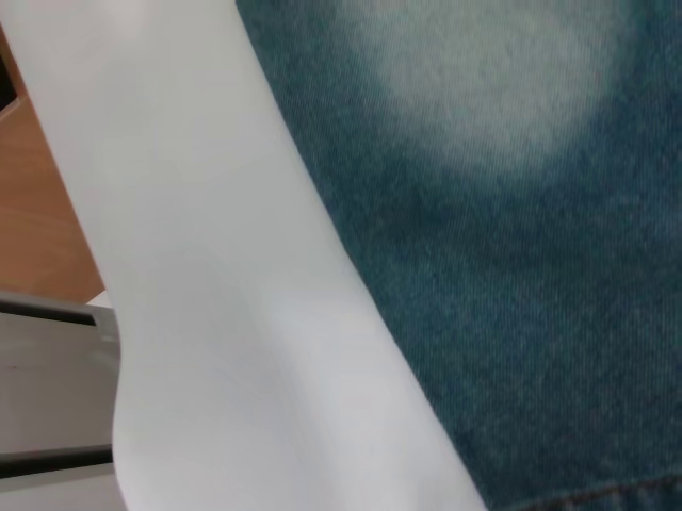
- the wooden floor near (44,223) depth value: 120.0 centimeters
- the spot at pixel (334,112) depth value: 24.2 centimeters
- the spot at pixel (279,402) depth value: 22.9 centimeters
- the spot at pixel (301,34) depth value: 25.2 centimeters
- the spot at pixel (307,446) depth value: 22.3 centimeters
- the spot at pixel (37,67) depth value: 29.9 centimeters
